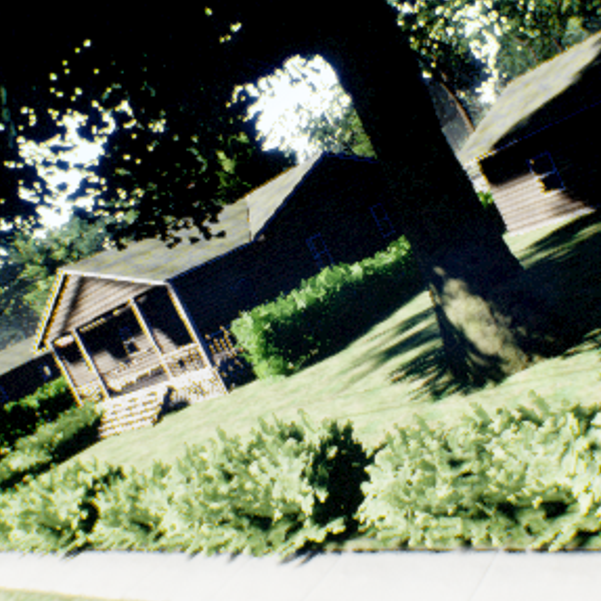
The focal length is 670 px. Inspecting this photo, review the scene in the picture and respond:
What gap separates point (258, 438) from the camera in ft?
35.9

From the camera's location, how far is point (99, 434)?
27519 millimetres

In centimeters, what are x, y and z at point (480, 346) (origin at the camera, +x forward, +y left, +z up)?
(1195, -324, -82)

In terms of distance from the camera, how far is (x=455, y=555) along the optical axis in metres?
7.19

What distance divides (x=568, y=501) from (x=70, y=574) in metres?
9.82

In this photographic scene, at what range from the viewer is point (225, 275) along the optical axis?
28981 millimetres

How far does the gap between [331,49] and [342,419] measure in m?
7.43

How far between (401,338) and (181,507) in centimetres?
954

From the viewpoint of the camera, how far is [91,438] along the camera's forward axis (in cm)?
2795

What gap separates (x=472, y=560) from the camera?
22.9 feet

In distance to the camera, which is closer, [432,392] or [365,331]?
[432,392]

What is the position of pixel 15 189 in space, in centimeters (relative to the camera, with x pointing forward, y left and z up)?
(1159, 486, 191)

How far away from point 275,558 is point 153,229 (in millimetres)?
7540

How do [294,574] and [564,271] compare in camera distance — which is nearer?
[294,574]

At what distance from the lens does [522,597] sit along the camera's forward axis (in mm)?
6040

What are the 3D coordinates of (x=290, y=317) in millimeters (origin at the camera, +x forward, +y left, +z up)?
(21882, 311, -527)

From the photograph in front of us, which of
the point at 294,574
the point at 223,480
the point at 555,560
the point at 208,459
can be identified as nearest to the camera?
the point at 555,560

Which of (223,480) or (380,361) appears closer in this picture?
(223,480)

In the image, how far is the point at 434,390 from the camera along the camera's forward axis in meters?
13.1

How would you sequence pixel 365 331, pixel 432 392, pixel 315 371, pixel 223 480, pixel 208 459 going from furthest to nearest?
pixel 365 331
pixel 315 371
pixel 432 392
pixel 208 459
pixel 223 480

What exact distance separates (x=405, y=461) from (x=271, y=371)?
13.6 metres

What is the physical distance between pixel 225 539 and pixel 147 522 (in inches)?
107

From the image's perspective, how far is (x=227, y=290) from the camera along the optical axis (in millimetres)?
29250
